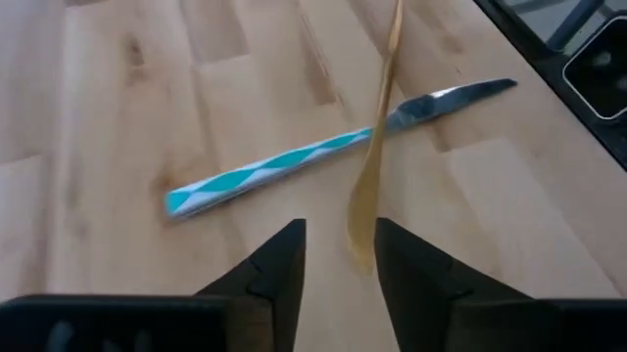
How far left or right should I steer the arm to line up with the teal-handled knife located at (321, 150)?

0.7 cm to the left, approximately.

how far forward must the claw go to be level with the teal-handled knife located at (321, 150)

7.4 cm in the pointing direction.

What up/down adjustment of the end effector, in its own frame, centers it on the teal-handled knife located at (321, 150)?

Jog 1.1 cm up.

